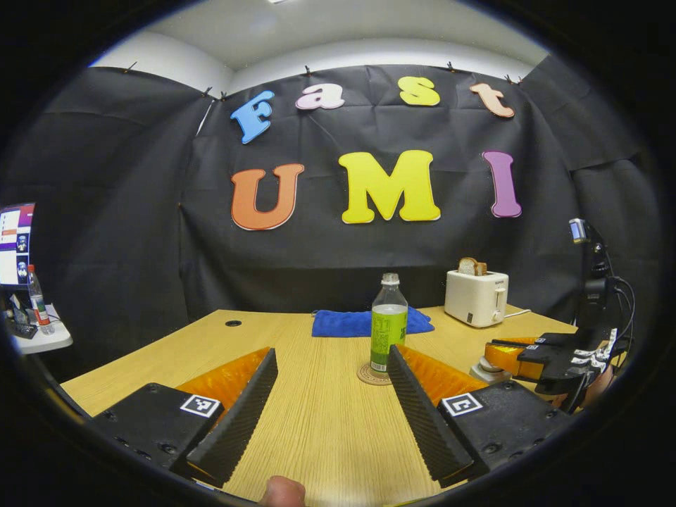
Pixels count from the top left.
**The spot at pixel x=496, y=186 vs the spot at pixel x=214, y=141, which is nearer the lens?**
The spot at pixel x=496, y=186.

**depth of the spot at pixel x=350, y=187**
Around 70.5 cm.

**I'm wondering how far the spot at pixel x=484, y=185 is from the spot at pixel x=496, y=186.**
Around 5.8 cm.

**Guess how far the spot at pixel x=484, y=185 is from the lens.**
Around 66.1 cm.

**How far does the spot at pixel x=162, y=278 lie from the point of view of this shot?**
Around 62.0 cm.

